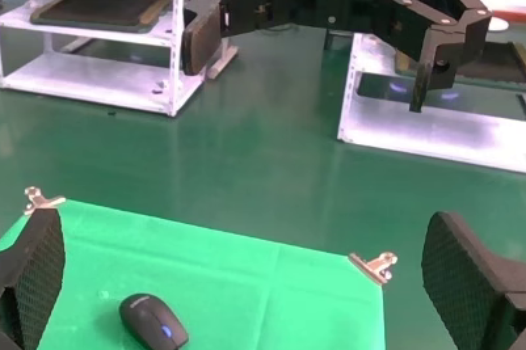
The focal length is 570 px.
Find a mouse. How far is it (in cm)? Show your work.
Pixel: (151, 323)
Opposite edges: (127, 298), (178, 349)
Apparent size = sqrt((178 - 127)^2 + (349 - 298)^2) = 72 px
Actual size: about 9.1 cm
Distance from the camera = focal length * actual size / apparent size = 570 * 9.1 / 72 = 72.0 cm
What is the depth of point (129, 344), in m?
0.708
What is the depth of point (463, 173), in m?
2.166
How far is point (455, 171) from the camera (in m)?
2.188
